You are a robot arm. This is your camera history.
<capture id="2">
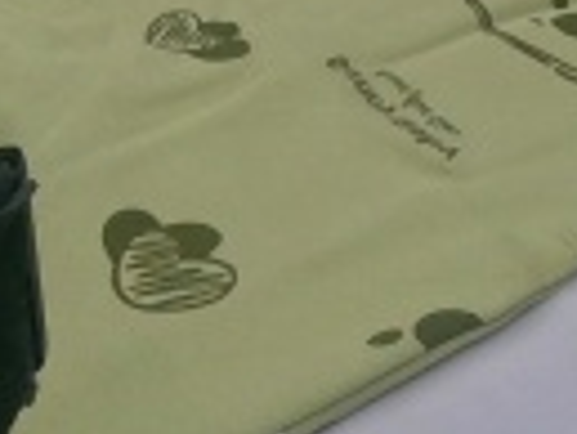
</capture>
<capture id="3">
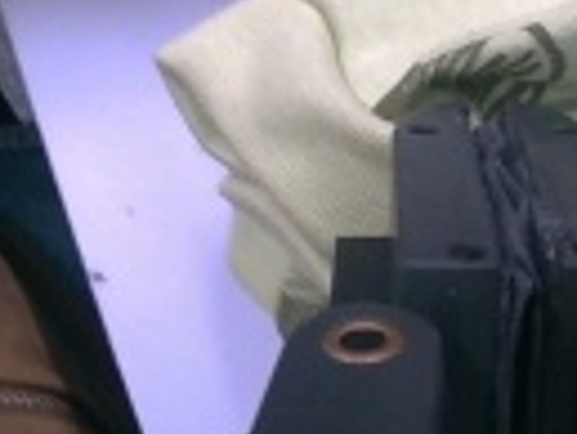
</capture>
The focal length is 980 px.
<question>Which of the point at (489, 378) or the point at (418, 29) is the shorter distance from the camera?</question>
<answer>point at (489, 378)</answer>
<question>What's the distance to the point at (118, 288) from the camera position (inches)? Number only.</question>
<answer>8.1</answer>
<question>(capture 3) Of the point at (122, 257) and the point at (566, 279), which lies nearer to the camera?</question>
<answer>point at (566, 279)</answer>
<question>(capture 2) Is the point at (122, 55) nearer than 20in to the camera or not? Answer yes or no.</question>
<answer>yes</answer>
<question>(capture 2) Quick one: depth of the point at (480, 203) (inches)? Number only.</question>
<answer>8.7</answer>
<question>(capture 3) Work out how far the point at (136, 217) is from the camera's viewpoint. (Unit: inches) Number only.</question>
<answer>8.5</answer>
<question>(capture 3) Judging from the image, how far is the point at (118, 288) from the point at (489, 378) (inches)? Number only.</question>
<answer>5.3</answer>
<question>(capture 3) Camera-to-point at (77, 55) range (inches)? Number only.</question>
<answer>9.5</answer>
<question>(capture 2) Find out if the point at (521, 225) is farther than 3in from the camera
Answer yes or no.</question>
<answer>yes</answer>
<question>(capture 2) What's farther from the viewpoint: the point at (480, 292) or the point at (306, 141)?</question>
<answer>point at (306, 141)</answer>
